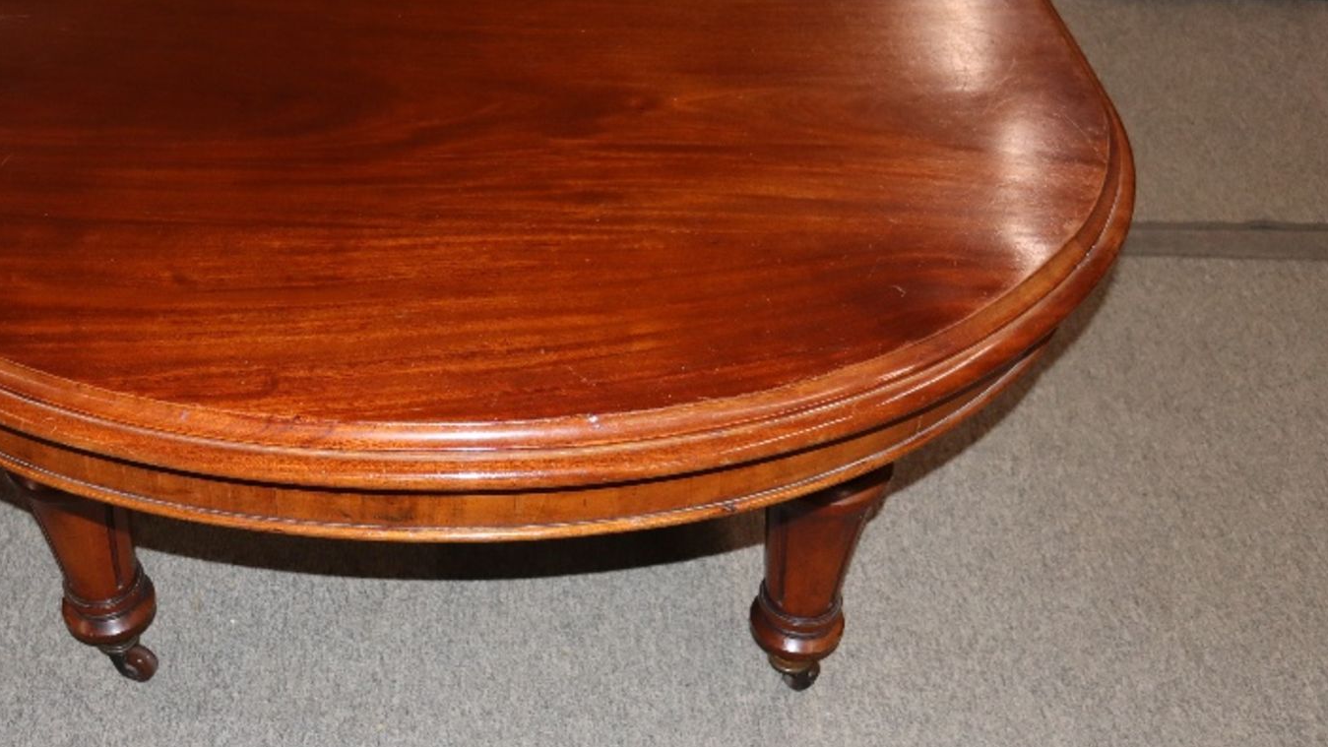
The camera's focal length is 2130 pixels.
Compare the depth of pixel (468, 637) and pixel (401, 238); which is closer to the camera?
pixel (401, 238)
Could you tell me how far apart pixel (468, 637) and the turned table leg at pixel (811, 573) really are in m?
0.43 metres
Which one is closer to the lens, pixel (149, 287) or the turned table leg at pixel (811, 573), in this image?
pixel (149, 287)
